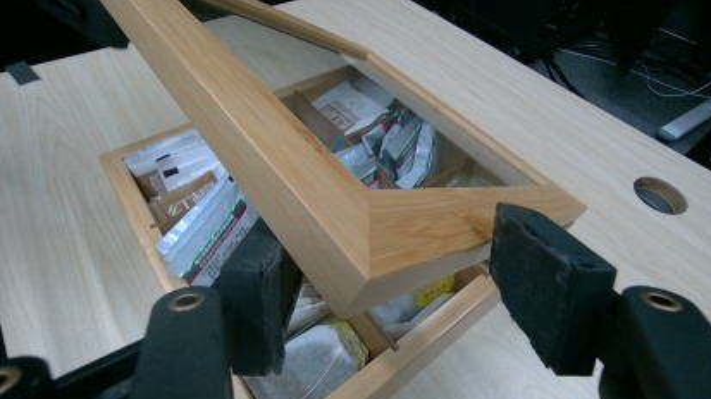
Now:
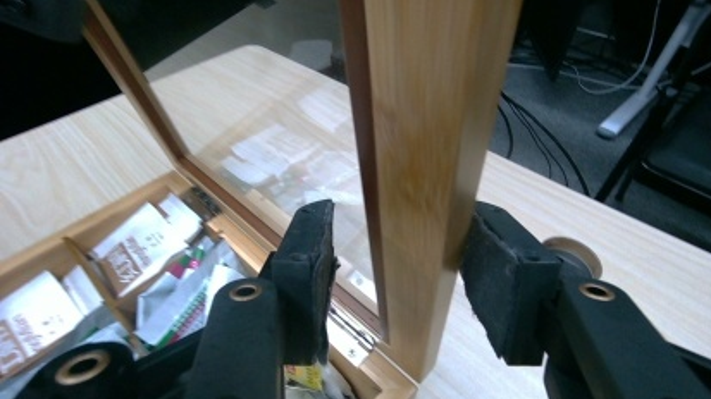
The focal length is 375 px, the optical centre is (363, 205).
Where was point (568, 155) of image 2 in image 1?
hidden
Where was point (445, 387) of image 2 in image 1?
hidden
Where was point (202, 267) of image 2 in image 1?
[410, 123]
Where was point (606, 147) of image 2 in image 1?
hidden
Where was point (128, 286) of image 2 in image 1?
[344, 132]
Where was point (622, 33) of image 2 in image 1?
[706, 38]
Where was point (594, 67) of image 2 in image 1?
[666, 71]
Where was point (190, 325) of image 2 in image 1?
[408, 157]
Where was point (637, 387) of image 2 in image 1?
on the gripper
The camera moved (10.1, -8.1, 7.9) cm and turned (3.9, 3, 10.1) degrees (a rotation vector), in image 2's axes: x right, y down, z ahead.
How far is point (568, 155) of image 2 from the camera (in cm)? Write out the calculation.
Match in image 1: hidden, so can't triangulate
Depth ≈ 139.3 cm
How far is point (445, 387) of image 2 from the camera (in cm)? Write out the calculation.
Match in image 1: hidden, so can't triangulate
Depth ≈ 24.2 cm
